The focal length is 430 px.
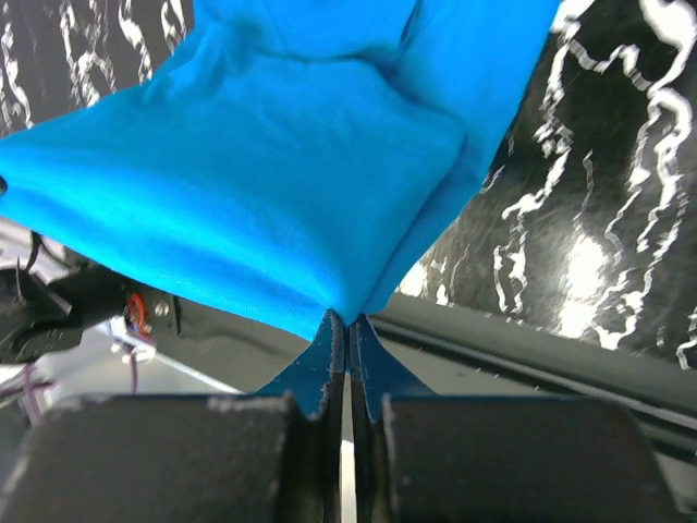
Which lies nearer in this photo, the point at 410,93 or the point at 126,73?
the point at 410,93

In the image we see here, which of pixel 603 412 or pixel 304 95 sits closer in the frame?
pixel 603 412

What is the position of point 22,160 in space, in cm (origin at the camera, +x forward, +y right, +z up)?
(20.4, -16.0, 5.1)

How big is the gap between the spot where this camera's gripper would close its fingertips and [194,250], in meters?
0.08

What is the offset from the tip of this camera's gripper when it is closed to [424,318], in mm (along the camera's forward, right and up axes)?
(168, 55, -20)

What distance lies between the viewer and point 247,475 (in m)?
0.03

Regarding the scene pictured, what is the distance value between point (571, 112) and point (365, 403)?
0.22 m

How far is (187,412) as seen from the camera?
0.03 meters

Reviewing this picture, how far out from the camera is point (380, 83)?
0.24m

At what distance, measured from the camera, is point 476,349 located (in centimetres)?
30.2

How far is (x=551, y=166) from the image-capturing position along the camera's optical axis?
0.787 feet

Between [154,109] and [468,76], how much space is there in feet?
0.60

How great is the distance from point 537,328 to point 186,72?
0.908 ft

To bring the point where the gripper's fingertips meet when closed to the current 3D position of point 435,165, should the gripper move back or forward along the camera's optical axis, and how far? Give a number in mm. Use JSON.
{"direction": "forward", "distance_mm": 82}

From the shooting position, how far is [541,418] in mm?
33

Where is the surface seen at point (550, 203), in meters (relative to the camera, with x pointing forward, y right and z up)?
(0.247, 0.115, 0.037)

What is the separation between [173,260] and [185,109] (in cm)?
11.9

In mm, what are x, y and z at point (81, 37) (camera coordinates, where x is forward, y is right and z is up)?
(402, -259, 218)

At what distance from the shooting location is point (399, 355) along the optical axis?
333 mm

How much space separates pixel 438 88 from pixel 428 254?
0.353 feet

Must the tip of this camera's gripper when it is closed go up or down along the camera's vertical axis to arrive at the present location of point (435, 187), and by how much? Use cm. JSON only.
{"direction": "up", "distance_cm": 6.3}

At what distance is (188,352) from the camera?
471mm

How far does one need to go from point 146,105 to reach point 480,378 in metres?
0.28

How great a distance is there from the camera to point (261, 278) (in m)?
0.17

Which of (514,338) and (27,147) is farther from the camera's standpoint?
(514,338)

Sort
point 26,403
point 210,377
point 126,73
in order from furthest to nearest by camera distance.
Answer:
1. point 26,403
2. point 210,377
3. point 126,73

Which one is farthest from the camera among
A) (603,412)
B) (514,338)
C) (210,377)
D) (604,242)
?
(210,377)
